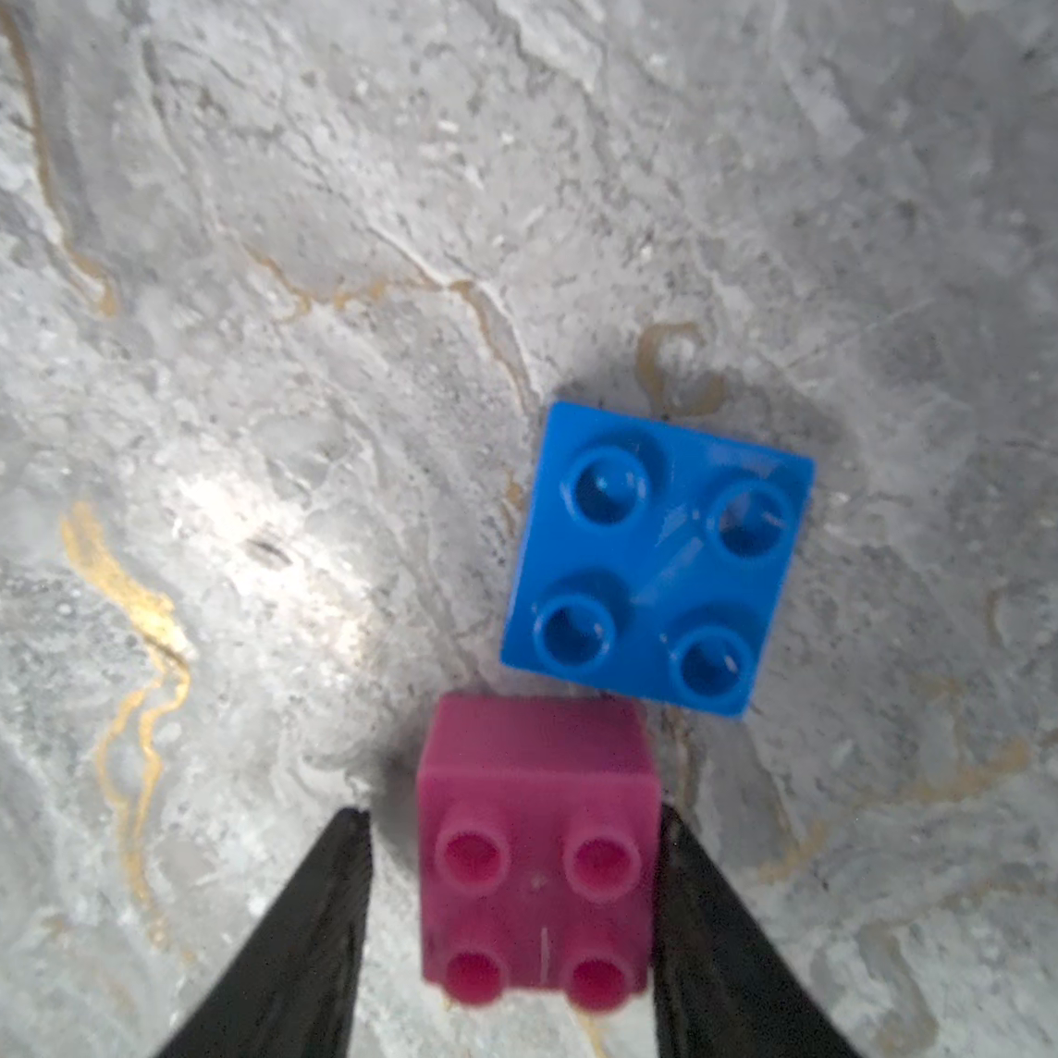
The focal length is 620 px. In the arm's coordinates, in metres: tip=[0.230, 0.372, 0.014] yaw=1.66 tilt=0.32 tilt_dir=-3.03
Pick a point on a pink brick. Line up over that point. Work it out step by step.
Pink brick: at (536, 870)
Where the gripper would land: (513, 846)
Offset right in the picture: about 0.004 m
Offset up in the picture: about 0.007 m, after correcting for the viewing angle (in raw pixels, the point is below the landing spot)
Picture right, in the arm's axes = (cos(yaw), sin(yaw)) = (cos(1.66), sin(1.66)) = (-0.089, 0.996)
Picture up, in the arm's axes = (-sin(yaw), cos(yaw)) = (-0.996, -0.089)
Move = offset right * picture right + offset up * picture up = 0.004 * (-0.089, 0.996) + 0.007 * (-0.996, -0.089) = (-0.007, 0.003) m
New position = tip + move = (0.230, 0.372) + (-0.007, 0.003) = (0.223, 0.375) m
Distance to move = sqrt((-0.007)^2 + 0.003^2) = 0.008 m
Lined up to begin with (within 0.02 m)? 0.008 < 0.02, so yes
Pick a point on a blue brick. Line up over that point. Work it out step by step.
Blue brick: at (658, 559)
Where the gripper would land: (513, 846)
Offset right in the picture: about 0.019 m
Offset up in the picture: about 0.044 m
Picture right, in the arm's axes = (cos(yaw), sin(yaw)) = (cos(1.66), sin(1.66)) = (-0.089, 0.996)
Picture up, in the arm's axes = (-sin(yaw), cos(yaw)) = (-0.996, -0.089)
Move = offset right * picture right + offset up * picture up = 0.019 * (-0.089, 0.996) + 0.044 * (-0.996, -0.089) = (-0.046, 0.015) m
New position = tip + move = (0.230, 0.372) + (-0.046, 0.015) = (0.184, 0.387) m
Distance to move = sqrt((-0.046)^2 + 0.015^2) = 0.048 m
Lined up to begin with (within 0.02 m)? 0.048 >= 0.02, so no
